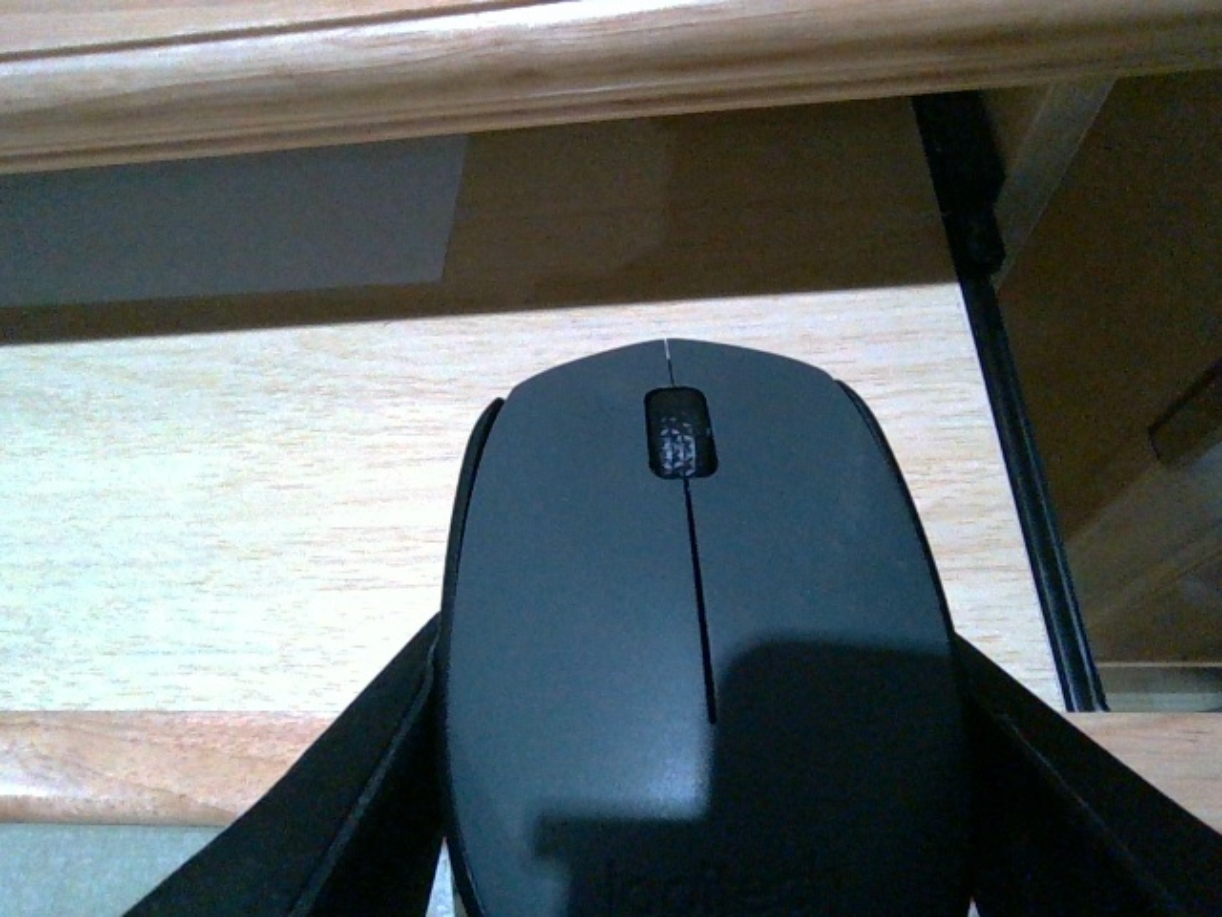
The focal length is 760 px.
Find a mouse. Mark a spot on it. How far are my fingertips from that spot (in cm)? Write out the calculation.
Where the fingertips would meet: pixel (671, 638), depth ≈ 10.0 cm
Mouse: pixel (701, 705), depth ≈ 7.6 cm
Forward = object depth - fingertip depth = 7.6 - 10.0 = -2.4 cm
Right of the fingertips ≈ 0.1 cm
Down from the fingertips ≈ 0.1 cm
Straight-line distance = √(forward² + right² + down²) = √((-2.4)² + 0.1² + 0.1²) = 2.4 cm
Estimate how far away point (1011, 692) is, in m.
0.08
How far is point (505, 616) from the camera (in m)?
0.08
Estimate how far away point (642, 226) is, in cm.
21.2
